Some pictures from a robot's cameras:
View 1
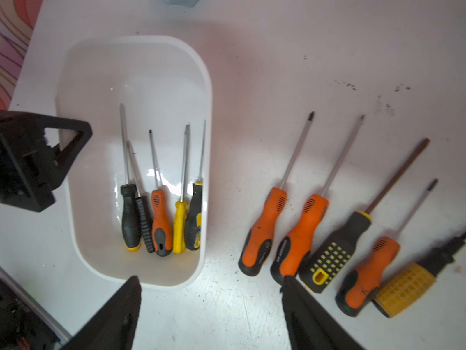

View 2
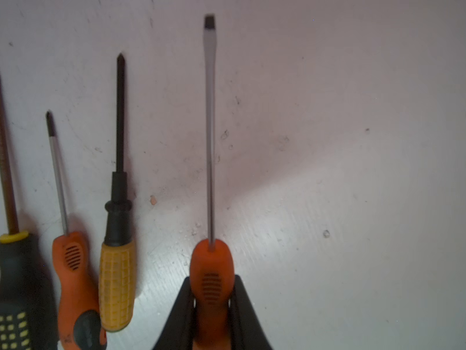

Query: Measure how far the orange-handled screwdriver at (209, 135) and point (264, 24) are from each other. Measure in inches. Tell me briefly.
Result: Straight line: 3 in.
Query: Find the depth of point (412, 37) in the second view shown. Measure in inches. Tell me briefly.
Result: The camera is 5 in from point (412, 37) in the second view shown.
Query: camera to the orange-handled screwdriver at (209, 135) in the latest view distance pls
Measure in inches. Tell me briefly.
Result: Roughly 5 in from the viewpoint.
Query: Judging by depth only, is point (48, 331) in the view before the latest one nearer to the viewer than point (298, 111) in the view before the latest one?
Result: No.
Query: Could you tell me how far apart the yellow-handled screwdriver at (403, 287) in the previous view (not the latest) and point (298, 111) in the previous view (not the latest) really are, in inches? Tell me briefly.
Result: Somewhere around 8 in.
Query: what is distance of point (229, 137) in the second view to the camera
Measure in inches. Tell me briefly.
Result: That's 5 in.
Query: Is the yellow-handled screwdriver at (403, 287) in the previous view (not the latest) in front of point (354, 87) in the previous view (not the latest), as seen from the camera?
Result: Yes.
